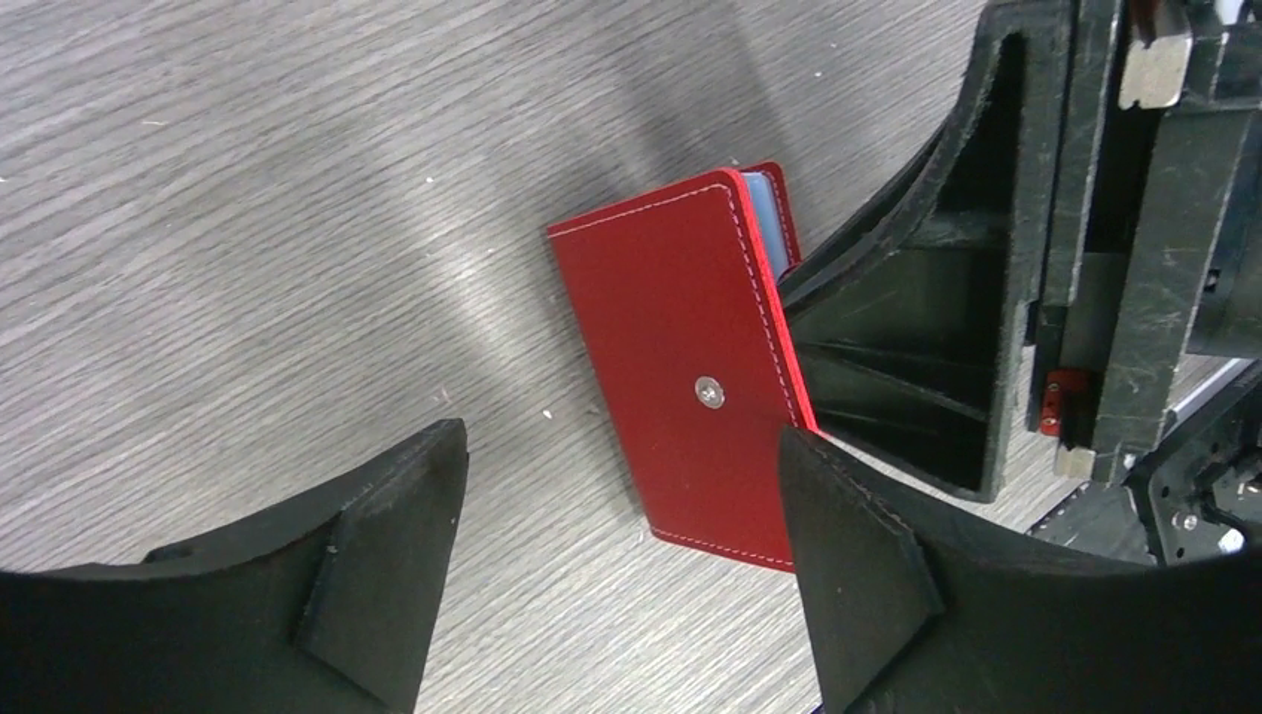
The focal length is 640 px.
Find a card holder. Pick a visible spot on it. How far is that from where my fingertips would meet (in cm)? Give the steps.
Where the fingertips would meet: pixel (617, 438), depth ≈ 14.9 cm
Card holder: pixel (671, 259), depth ≈ 15.2 cm
Ahead = object depth - fingertip depth = 15.2 - 14.9 = 0.3 cm
Right of the fingertips ≈ 1.3 cm
Down from the fingertips ≈ -4.2 cm
Total distance = sqrt(ahead^2 + right^2 + down^2) = sqrt(0.3^2 + 1.3^2 + (-4.2)^2) = 4.4 cm
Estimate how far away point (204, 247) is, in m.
0.166
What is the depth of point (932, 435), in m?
0.154
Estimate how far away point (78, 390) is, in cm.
16.0
